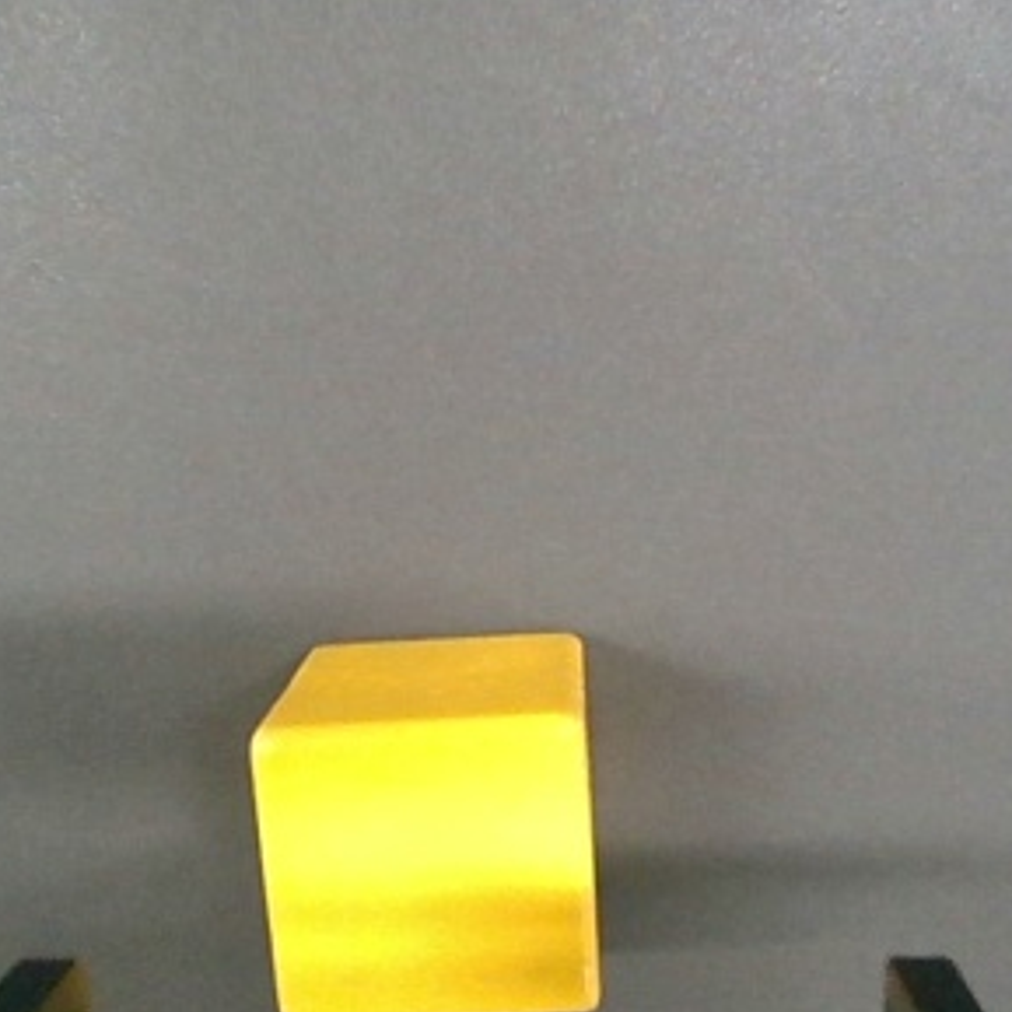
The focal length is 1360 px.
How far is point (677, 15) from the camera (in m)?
0.23
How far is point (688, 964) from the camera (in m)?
0.26
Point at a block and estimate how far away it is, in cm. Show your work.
Position in the image: (418, 765)
Edges: (260, 839), (588, 822)
Apparent span = √((588 - 260)² + (839 - 822)²) = 328 px
True span ≈ 4.8 cm
Depth = focal length · true span / apparent span = 1360 · 4.8 / 328 = 19.9 cm
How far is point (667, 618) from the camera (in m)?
0.25
